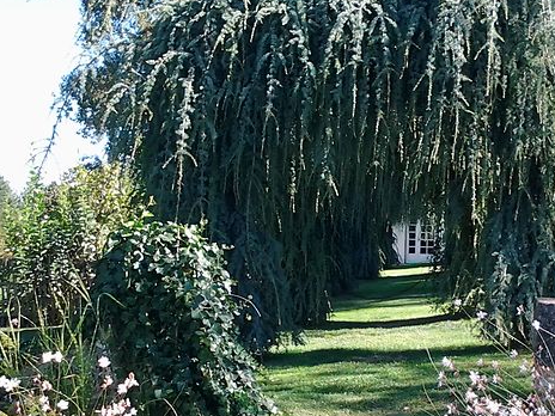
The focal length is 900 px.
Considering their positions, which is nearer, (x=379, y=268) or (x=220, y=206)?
(x=220, y=206)

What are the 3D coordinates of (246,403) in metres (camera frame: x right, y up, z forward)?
(-0.17, -1.07, 4.93)

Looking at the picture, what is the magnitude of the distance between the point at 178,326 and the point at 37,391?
82 cm

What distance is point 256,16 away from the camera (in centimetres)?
754

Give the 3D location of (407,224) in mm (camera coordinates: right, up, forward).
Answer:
(1233, -153, 8507)

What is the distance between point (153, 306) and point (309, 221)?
327 centimetres

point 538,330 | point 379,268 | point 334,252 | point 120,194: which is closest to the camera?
point 538,330

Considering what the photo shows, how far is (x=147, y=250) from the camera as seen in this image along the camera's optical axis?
205 inches

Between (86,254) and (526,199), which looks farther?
(86,254)

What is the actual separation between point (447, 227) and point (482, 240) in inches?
14.9

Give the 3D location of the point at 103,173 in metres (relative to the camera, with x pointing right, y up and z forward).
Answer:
(-2.61, 0.50, 13.89)

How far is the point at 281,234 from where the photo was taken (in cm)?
807

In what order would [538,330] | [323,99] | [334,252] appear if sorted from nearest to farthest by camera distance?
[538,330] → [323,99] → [334,252]

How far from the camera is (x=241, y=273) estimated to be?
7658 millimetres

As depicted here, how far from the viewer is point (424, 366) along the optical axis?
275 inches

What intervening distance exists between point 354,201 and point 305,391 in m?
2.22

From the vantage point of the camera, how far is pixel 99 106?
808cm

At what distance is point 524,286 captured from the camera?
24.1ft

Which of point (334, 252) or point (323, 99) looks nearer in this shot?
point (323, 99)

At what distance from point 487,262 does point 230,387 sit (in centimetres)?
340

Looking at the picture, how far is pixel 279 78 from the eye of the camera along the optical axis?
294 inches

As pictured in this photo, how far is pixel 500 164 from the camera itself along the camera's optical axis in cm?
744

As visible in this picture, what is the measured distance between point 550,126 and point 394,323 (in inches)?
158
